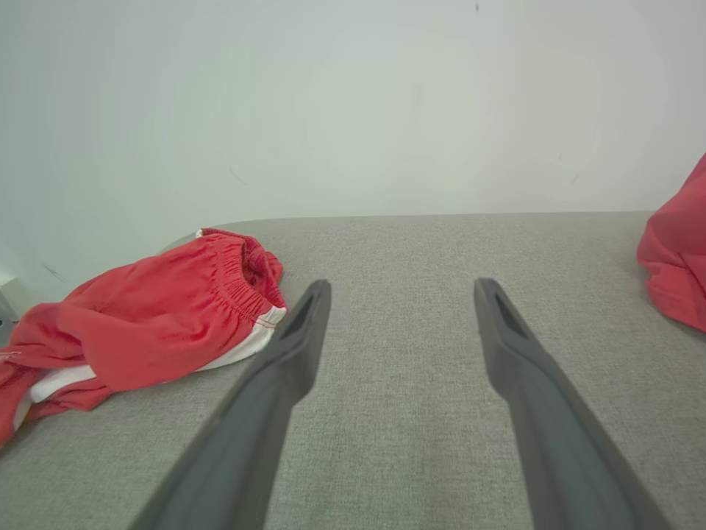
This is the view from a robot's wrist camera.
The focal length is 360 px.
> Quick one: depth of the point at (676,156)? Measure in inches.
It's about 21 in away.
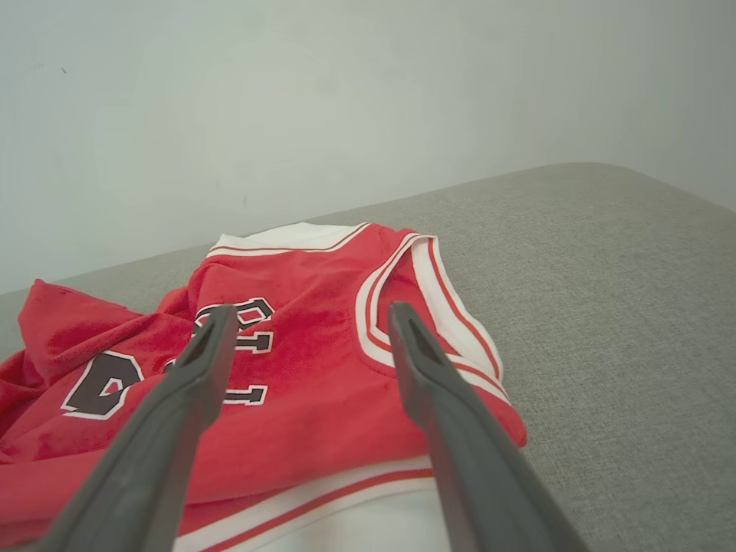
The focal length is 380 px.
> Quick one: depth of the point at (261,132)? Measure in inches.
It's about 23 in away.
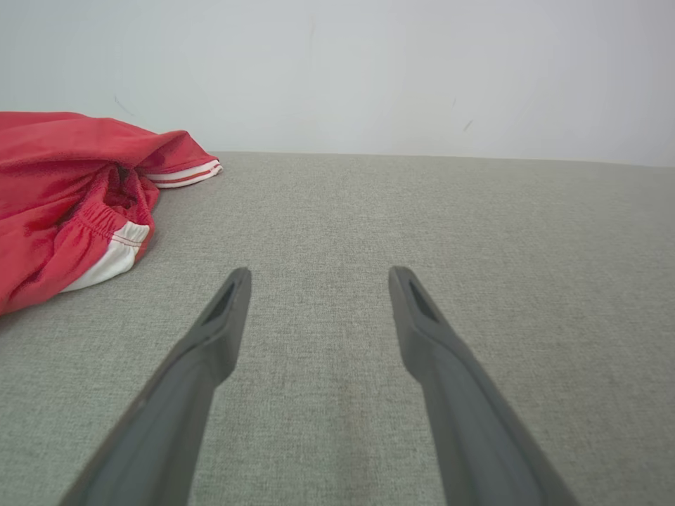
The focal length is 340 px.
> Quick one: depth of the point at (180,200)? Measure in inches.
It's about 12 in away.
